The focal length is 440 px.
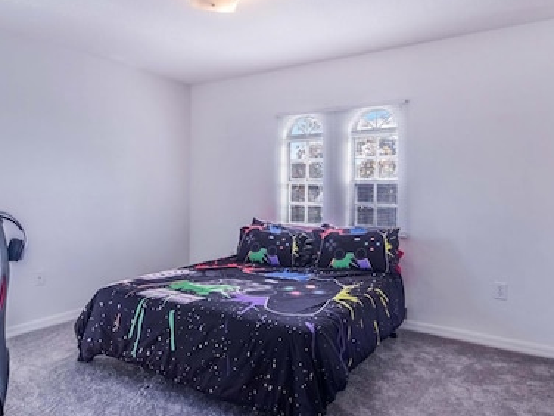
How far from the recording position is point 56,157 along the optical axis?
362 centimetres

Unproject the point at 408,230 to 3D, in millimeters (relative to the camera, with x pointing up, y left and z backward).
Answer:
(-185, -1100, -3883)

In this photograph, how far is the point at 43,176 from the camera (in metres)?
3.52

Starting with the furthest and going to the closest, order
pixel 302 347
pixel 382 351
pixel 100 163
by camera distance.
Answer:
pixel 100 163, pixel 382 351, pixel 302 347

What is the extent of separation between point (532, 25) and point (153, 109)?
342cm

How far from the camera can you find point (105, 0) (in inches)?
107

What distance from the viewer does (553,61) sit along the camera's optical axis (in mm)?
3321

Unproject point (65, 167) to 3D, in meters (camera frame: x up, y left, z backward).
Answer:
(0.36, 1.88, -3.70)

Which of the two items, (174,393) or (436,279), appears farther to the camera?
(436,279)

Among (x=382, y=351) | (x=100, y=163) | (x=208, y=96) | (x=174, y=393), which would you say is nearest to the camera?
(x=174, y=393)

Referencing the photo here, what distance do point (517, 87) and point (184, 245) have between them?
3569 mm

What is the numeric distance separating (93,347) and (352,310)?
1673 millimetres

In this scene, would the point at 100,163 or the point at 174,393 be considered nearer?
the point at 174,393

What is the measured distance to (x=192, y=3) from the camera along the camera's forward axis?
8.69 ft

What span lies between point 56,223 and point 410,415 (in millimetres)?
3027

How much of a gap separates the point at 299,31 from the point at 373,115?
1089 mm

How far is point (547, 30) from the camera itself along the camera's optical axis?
333cm

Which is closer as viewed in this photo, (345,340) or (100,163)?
(345,340)

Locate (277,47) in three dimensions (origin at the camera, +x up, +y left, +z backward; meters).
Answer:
(1.40, 0.00, -3.79)

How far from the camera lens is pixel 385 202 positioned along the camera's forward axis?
4017 mm

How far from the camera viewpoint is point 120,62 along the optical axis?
4128 millimetres

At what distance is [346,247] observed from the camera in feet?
11.8

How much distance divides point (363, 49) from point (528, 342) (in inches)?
104
